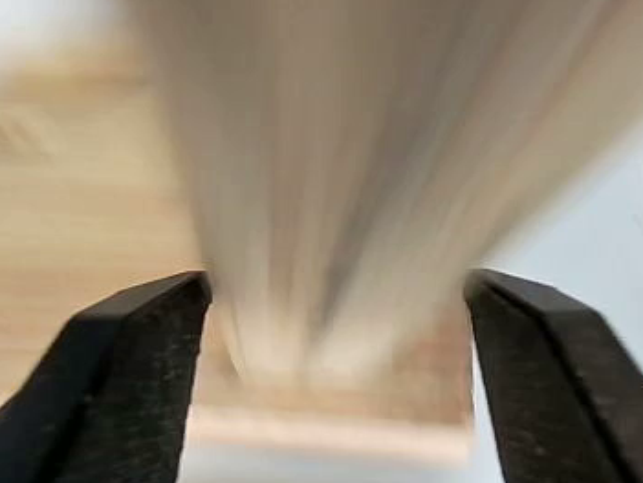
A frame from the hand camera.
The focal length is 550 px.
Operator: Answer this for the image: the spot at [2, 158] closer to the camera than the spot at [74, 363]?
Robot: nope
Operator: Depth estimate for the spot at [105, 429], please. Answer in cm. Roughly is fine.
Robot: 6cm
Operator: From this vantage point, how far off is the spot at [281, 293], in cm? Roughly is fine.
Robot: 10cm
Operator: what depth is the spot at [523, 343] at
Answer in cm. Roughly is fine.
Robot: 7cm
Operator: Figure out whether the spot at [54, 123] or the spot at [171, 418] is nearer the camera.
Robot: the spot at [171, 418]
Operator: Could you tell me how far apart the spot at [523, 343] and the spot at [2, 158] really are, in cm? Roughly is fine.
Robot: 21cm
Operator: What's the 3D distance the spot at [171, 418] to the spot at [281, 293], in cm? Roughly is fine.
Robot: 3cm
